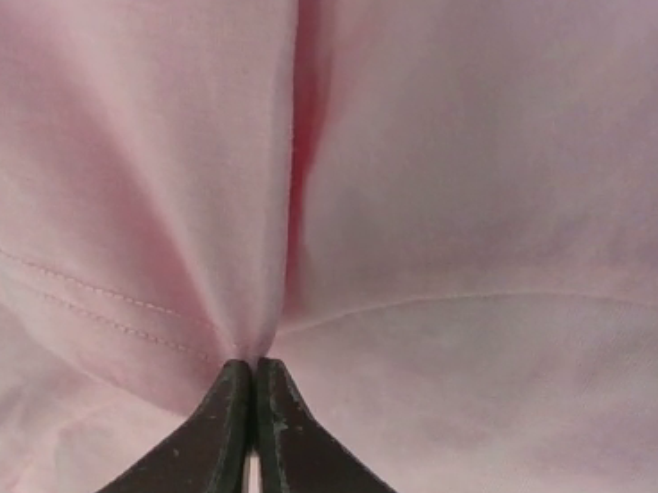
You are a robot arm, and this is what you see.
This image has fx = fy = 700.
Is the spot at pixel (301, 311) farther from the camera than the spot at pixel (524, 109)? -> Yes.
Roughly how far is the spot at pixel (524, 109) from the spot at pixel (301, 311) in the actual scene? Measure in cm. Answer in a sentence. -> The distance separating the spot at pixel (524, 109) and the spot at pixel (301, 311) is roughly 6.3 cm.
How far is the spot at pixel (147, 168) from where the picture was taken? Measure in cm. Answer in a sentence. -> Relative to the camera, the spot at pixel (147, 168) sits at a depth of 15.3 cm.
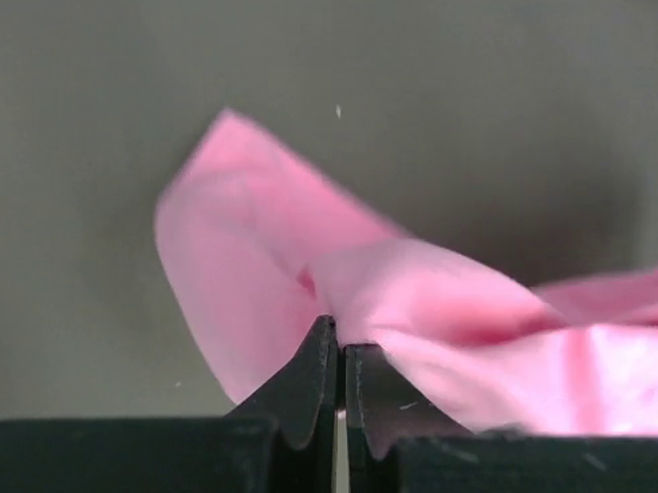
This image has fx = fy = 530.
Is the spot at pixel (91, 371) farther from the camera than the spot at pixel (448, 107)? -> No.
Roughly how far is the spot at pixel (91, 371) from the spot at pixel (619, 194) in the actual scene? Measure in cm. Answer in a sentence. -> The distance separating the spot at pixel (91, 371) and the spot at pixel (619, 194) is roughly 49.9 cm.
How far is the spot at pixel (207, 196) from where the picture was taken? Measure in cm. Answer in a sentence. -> Relative to the camera, the spot at pixel (207, 196) sits at a depth of 36.6 cm.
